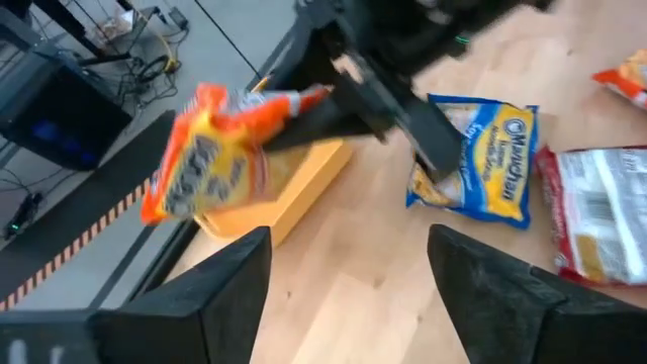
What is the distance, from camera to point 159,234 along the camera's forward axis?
1623 millimetres

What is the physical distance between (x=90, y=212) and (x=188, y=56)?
1.256 m

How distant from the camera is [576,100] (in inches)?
13.62

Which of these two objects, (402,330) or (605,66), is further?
(605,66)

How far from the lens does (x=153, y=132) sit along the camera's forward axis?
205.7cm

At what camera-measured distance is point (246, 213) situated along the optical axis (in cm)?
38.0

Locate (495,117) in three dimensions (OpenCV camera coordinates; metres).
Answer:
(0.177, -0.070, 0.340)

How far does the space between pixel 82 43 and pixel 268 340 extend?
9.976 feet

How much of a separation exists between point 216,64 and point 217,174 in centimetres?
226.9

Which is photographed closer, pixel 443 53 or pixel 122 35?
pixel 443 53

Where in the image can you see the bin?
[282, 199]

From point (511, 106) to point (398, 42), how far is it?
0.230 meters

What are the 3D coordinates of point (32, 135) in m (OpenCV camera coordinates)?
(-1.653, -0.277, 1.824)

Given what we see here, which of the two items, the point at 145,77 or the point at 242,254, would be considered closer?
the point at 242,254

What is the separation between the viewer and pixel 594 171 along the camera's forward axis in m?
0.275

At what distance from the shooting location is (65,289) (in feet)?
5.473

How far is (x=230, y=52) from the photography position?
2205 millimetres

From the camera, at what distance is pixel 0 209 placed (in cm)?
214.5
